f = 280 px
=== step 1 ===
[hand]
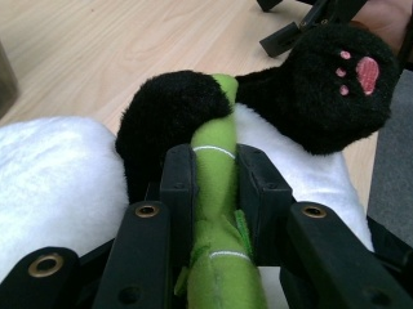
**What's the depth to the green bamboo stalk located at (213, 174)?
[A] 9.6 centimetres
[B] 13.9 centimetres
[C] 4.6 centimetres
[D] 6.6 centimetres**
A

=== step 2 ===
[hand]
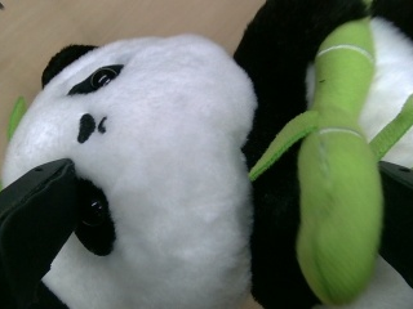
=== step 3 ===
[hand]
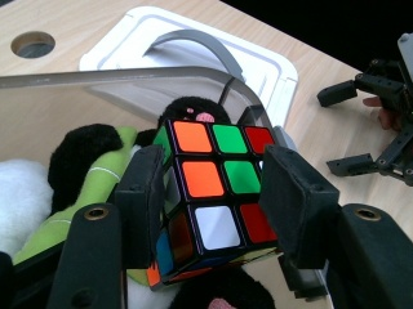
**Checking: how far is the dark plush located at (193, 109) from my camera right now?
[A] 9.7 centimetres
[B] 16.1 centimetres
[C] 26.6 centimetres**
B

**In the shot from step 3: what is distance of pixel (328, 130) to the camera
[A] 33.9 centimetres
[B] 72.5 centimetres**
A

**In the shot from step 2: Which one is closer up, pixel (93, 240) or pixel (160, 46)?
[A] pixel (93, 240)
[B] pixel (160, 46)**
A

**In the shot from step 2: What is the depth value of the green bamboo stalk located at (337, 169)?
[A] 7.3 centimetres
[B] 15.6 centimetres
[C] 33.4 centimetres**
A

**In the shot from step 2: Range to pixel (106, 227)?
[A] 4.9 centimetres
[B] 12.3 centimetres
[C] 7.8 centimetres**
C

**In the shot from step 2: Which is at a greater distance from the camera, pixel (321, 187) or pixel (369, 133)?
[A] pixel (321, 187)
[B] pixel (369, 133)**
B

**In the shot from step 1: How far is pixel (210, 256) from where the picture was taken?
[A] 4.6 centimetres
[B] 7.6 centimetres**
B

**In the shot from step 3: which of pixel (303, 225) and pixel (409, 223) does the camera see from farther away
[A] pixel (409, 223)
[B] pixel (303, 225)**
A

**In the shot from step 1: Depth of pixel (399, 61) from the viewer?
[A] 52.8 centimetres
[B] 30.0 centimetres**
B

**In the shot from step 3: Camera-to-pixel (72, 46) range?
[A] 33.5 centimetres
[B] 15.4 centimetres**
A

